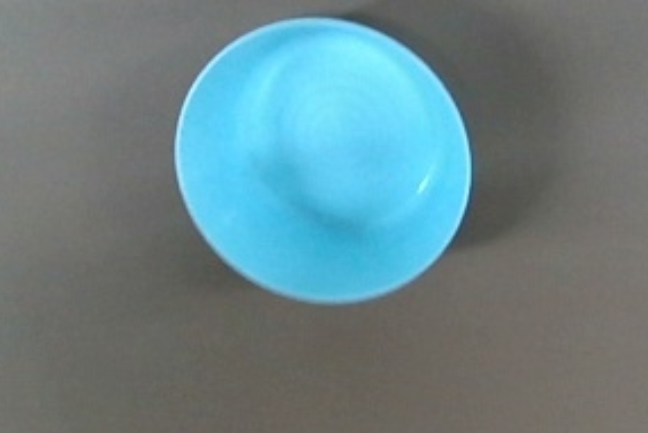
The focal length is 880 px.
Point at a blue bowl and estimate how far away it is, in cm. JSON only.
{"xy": [325, 164], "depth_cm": 39.7}
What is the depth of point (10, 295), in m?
0.439
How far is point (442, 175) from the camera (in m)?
0.383
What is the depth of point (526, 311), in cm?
41.4
